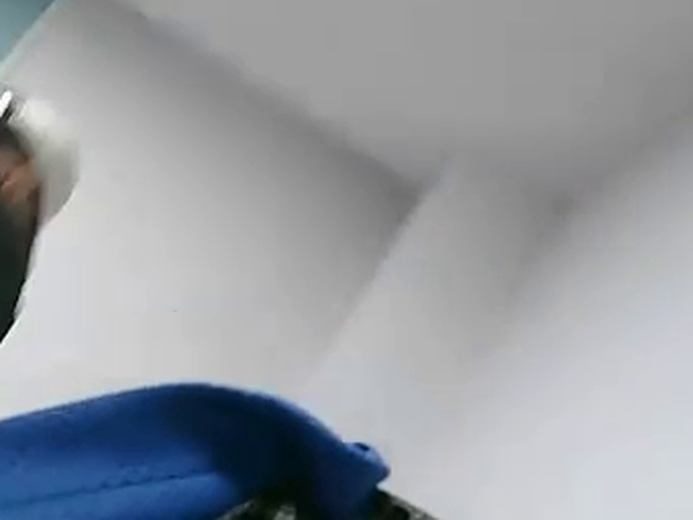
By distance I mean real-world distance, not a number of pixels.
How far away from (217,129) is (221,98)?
0.223 ft

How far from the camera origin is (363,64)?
1645 millimetres

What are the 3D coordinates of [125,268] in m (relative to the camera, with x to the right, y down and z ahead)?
(-0.423, 0.017, 1.808)

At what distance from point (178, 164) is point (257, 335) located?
0.382 m

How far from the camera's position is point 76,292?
1778 millimetres

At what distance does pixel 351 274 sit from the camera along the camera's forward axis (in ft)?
6.185

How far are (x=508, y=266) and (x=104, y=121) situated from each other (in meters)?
0.849

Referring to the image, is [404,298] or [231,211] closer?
[404,298]

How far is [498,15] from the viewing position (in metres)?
1.399

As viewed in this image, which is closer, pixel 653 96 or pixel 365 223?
pixel 653 96

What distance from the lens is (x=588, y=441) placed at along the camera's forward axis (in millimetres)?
1006

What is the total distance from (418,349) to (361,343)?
0.323ft

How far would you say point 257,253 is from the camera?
1864 millimetres

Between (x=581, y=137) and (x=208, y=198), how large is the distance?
0.758 meters

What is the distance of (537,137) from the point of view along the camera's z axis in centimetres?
156.8

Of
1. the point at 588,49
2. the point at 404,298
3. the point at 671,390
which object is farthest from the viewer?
the point at 404,298

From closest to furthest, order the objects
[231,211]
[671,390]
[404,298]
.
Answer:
[671,390] < [404,298] < [231,211]

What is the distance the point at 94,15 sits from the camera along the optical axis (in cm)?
194.9

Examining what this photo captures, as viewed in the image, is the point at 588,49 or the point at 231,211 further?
the point at 231,211

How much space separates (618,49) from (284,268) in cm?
80.2

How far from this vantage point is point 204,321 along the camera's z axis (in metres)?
1.802

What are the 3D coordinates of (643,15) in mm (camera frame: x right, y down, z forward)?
(401, -330, 1267)

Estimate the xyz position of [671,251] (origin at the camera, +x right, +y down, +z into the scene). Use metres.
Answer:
(0.396, -0.010, 1.115)
